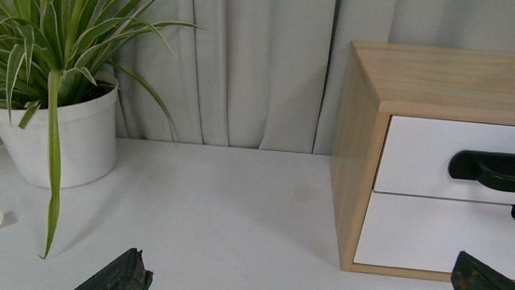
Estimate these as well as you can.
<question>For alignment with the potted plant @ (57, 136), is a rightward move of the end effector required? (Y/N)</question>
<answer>N.</answer>
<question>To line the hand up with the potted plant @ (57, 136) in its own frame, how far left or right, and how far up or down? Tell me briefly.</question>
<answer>You'd move 23.3 cm to the left and 8.2 cm down.</answer>
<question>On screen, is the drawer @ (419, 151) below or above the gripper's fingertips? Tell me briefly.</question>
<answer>In the frame, the drawer @ (419, 151) is above the gripper's fingertips.</answer>
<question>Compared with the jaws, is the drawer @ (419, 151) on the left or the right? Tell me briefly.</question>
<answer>Going by the photo, right.</answer>
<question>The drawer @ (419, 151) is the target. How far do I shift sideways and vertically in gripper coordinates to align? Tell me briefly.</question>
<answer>You'd move 13.7 cm to the right and 7.0 cm down.</answer>
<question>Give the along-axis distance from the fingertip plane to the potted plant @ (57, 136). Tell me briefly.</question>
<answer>I'd say 30.4 cm.</answer>
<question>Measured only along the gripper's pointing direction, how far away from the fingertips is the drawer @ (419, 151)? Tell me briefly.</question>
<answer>23.6 cm in the pointing direction.</answer>
